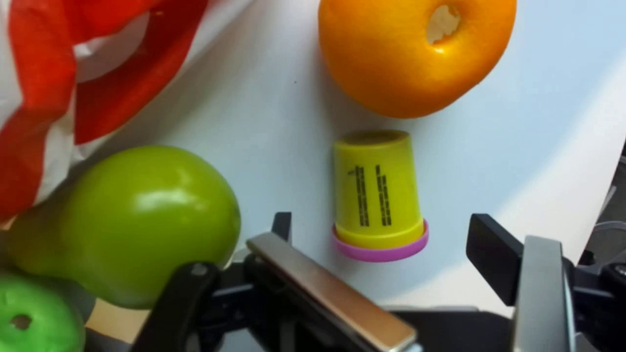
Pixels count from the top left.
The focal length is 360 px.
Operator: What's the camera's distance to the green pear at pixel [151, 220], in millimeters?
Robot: roughly 132 millimeters
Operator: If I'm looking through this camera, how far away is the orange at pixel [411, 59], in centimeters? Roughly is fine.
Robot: roughly 12 centimeters
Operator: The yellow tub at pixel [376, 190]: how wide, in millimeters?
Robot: roughly 42 millimeters
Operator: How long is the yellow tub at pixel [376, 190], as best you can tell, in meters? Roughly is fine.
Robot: roughly 0.06 meters
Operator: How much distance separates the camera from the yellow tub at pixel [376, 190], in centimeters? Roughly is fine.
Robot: roughly 17 centimeters
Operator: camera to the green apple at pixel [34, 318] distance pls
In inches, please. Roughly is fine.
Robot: roughly 6 inches
